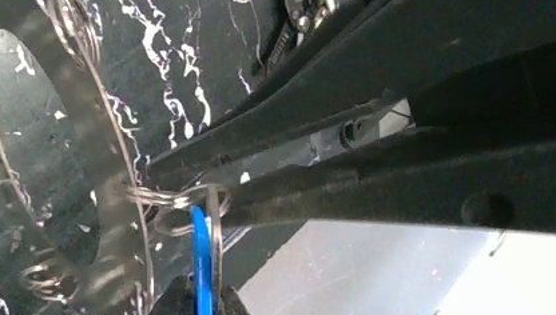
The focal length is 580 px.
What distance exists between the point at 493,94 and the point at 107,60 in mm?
235

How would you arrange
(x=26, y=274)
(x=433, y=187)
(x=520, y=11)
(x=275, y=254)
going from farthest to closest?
(x=275, y=254) > (x=26, y=274) > (x=433, y=187) > (x=520, y=11)

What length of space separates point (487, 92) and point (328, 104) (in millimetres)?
42

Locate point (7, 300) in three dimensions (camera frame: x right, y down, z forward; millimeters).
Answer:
(-153, 80, 305)

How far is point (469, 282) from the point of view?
3.252ft

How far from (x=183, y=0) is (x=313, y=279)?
0.320m

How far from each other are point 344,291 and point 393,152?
51.0 centimetres

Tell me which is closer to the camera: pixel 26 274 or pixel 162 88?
pixel 26 274

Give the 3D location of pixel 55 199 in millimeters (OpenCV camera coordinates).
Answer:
(-126, 23, 314)

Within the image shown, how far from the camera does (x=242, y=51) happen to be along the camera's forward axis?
0.407m

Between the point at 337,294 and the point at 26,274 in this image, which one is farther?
the point at 337,294

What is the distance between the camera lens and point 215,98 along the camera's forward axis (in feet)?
1.306

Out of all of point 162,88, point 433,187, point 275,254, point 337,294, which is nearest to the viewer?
point 433,187

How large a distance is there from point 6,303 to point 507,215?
0.280m

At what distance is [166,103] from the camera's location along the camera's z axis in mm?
363

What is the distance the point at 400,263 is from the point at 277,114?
2.108 ft

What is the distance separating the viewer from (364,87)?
11.9cm

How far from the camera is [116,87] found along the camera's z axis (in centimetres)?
33.1

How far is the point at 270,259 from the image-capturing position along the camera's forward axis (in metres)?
0.501

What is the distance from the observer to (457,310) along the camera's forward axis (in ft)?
3.241

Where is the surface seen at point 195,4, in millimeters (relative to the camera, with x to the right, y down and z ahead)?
(-51, -93, 363)

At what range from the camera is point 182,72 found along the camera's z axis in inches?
14.47

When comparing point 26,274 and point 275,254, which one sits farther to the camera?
point 275,254
